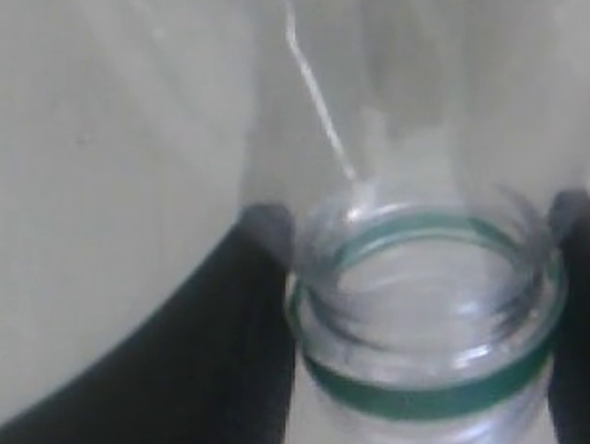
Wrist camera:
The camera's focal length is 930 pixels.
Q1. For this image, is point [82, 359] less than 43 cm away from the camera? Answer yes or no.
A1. yes

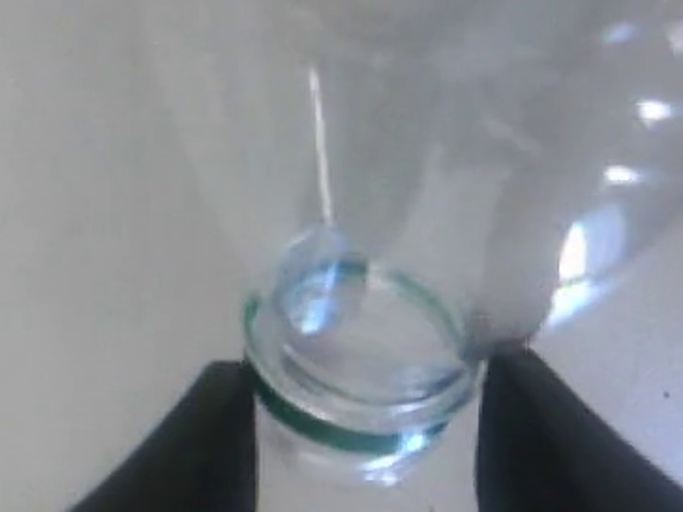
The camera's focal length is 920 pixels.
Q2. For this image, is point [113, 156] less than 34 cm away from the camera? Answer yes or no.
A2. yes

